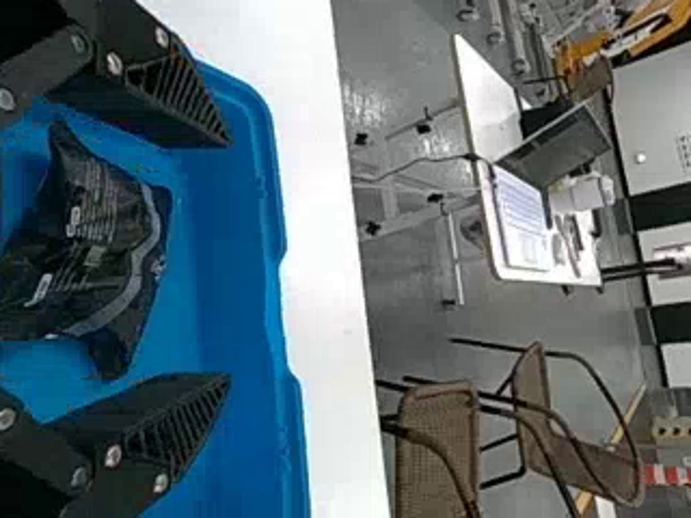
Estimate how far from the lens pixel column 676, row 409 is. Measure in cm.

Somewhere near 779.3 cm.

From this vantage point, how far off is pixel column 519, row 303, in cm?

311.9 cm or so.

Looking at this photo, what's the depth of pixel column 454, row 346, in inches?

Around 88.8 in.

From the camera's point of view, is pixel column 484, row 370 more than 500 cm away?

Nope.

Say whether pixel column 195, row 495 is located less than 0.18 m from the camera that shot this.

Nope.

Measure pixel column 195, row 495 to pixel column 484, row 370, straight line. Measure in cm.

roughly 234.0 cm

